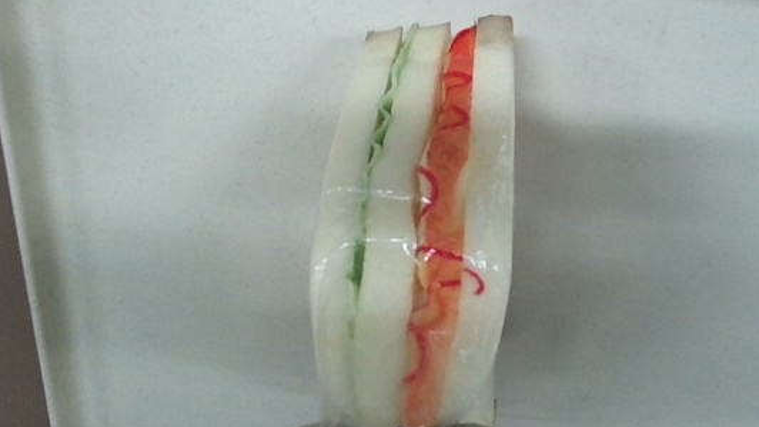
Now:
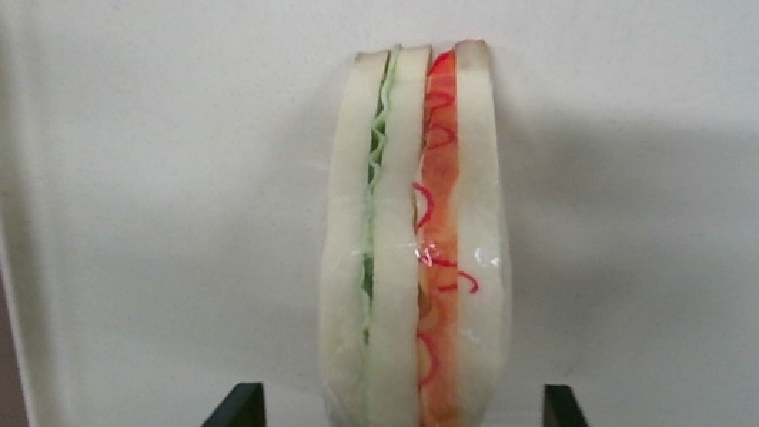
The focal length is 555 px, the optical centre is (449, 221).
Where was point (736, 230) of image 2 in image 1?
[743, 259]
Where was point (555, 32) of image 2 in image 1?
[568, 77]
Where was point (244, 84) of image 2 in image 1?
[268, 132]
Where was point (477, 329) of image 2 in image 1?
moved
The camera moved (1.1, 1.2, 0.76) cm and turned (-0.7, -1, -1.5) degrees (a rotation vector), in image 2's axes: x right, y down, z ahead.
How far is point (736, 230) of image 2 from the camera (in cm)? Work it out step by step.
Match in image 1: (743, 259)
Lens distortion: small
Corrected for the turn = (743, 259) rotated by (0.7, 1, 1.5) degrees = (754, 260)
Disparity in y = 260 - 230 = 30 px
Pixels from centre = 260 - 221 = 39 px
Depth = (focal length × move down - pixels from centre × move ahead) / disparity = (555 × 1.2 - 39 × 0.76) / 30 = (666 - 29.64) / 30 = 636.36 / 30 = 21.2 cm
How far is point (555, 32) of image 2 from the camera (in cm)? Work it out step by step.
Match in image 1: (568, 77)
Lens distortion: small
Corrected for the turn = (568, 77) rotated by (0.7, 1, 1.5) degrees = (582, 72)
Disparity in y = 72 - 32 = 40 px
Pixels from centre = 72 - 221 = -149 px
Depth = (focal length × move down - pixels from centre × move ahead) / disparity = (555 × 1.2 - (-149) × 0.76) / 40 = (666 - (-113.24)) / 40 = 779.24 / 40 = 19.5 cm
